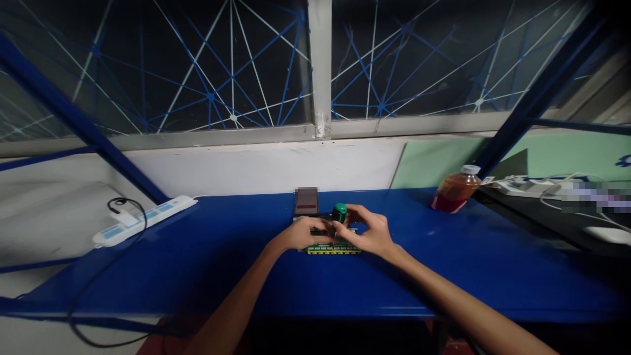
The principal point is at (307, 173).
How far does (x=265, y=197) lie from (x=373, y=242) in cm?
41.8

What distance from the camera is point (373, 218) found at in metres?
0.24

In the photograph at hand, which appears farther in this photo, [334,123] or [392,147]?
[334,123]

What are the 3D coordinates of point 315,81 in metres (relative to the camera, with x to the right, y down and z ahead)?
(0.022, -0.326, 0.403)

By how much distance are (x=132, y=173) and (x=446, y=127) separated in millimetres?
1151

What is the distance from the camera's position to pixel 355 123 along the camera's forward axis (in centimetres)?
52.4

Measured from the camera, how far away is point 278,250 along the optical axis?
27.2cm

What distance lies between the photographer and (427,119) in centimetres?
51.4

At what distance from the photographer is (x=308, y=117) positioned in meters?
0.48

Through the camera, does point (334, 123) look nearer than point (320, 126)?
No

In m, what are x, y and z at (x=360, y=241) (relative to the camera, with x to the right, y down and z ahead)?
(0.085, 0.142, 0.241)

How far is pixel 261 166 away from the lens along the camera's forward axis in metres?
0.52

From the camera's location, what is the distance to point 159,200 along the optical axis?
2.011 ft

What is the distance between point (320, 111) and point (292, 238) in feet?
1.46

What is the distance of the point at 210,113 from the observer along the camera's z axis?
47.5 cm

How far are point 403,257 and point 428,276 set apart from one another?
0.04 meters

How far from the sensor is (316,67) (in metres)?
0.38

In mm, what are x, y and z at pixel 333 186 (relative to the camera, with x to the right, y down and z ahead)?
(97, 62, 574)

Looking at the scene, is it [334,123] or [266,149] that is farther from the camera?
[334,123]

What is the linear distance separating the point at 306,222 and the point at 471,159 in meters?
0.59

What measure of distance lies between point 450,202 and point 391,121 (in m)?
0.37
